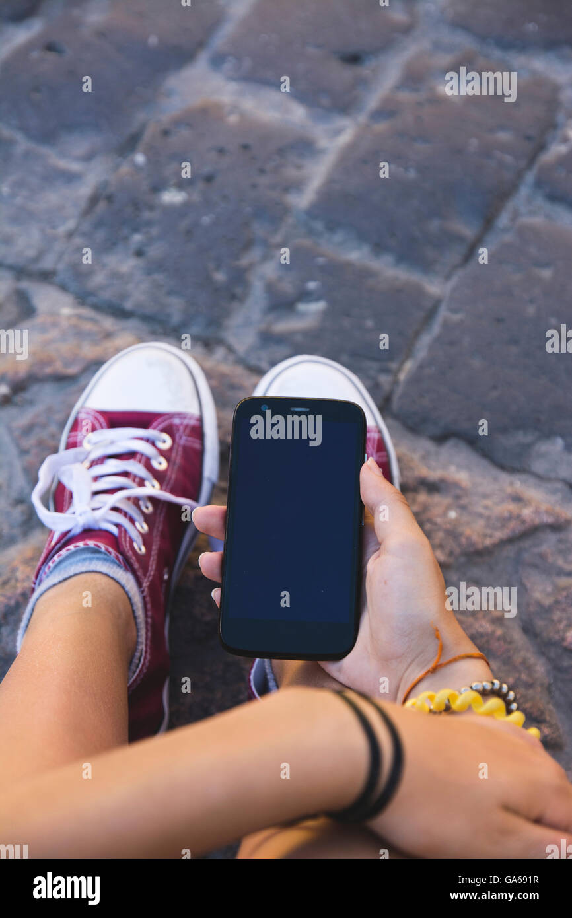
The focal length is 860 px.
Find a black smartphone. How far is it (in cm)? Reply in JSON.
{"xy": [293, 529], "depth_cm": 44.2}
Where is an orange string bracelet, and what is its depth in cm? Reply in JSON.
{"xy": [444, 664], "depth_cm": 40.4}
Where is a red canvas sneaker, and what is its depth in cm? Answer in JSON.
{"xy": [134, 494], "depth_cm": 53.5}
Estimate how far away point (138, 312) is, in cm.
62.8
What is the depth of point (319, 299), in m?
0.616
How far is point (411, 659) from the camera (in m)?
0.418
